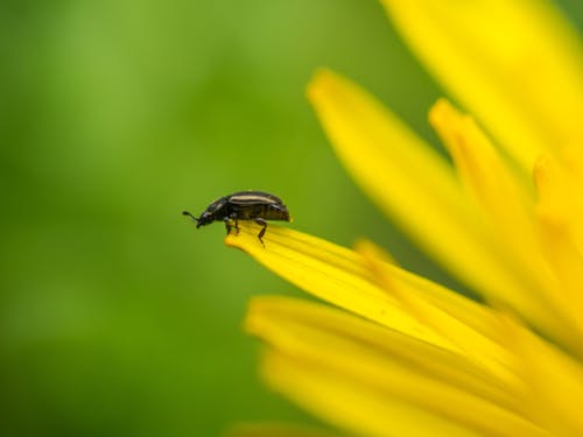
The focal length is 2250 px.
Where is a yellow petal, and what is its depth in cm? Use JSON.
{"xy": [505, 221], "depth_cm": 8.6}
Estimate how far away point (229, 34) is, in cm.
11.8
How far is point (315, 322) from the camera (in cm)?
8.4
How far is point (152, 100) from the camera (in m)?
0.115
